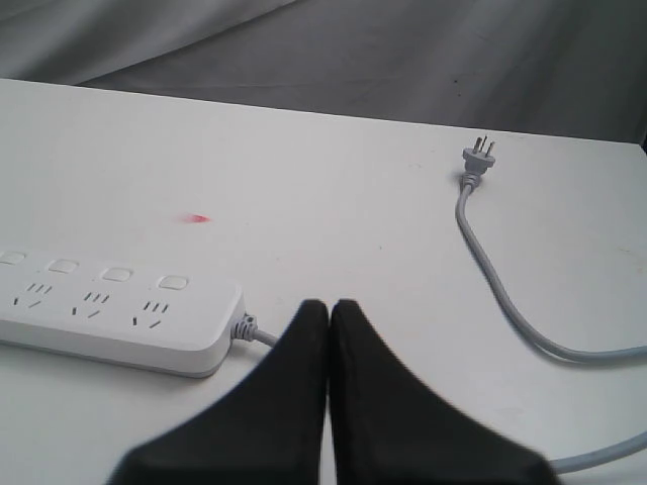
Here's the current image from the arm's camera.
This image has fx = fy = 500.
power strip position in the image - 112,314
